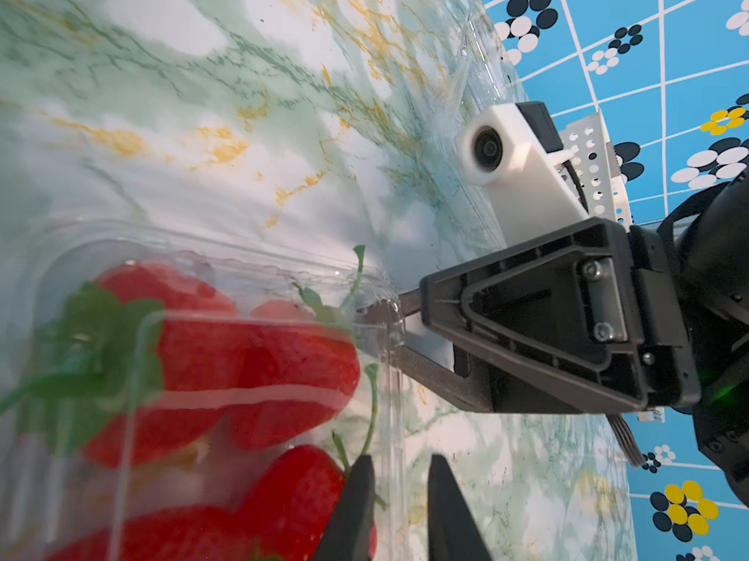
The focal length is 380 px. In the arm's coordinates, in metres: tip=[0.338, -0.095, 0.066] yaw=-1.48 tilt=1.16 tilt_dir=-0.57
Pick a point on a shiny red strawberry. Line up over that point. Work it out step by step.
Shiny red strawberry: at (320, 386)
Going straight down, the gripper lands at: (273, 461)
Offset right in the picture ≈ 0.009 m
Offset up in the picture ≈ 0.021 m
Picture right, in the arm's axes = (cos(yaw), sin(yaw)) = (cos(-1.48), sin(-1.48)) = (0.091, -0.996)
Picture up, in the arm's axes = (-sin(yaw), cos(yaw)) = (0.996, 0.091)
Move = offset right · picture right + offset up · picture up = 0.009 · (0.091, -0.996) + 0.021 · (0.996, 0.091) = (0.022, -0.007) m
Target = tip + move = (0.338, -0.095) + (0.022, -0.007) = (0.360, -0.102) m
Distance to move = √(0.022² + (-0.007)²) = 0.023 m
Lined up before the move (within 0.02 m)? 0.023 ≥ 0.02, so no
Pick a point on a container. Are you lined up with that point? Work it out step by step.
Container: at (89, 471)
Going straight down, the gripper lands at: (273, 461)
Offset right in the picture ≈ -0.048 m
Offset up in the picture ≈ 0.002 m
Picture right, in the arm's axes = (cos(yaw), sin(yaw)) = (cos(-1.48), sin(-1.48)) = (0.091, -0.996)
Picture up, in the arm's axes = (-sin(yaw), cos(yaw)) = (0.996, 0.091)
Move = offset right · picture right + offset up · picture up = -0.048 · (0.091, -0.996) + 0.002 · (0.996, 0.091) = (-0.002, 0.048) m
Target = tip + move = (0.338, -0.095) + (-0.002, 0.048) = (0.336, -0.047) m
Distance to move = √((-0.002)² + 0.048²) = 0.048 m
Lined up (within 0.02 m)? 0.048 ≥ 0.02, so no
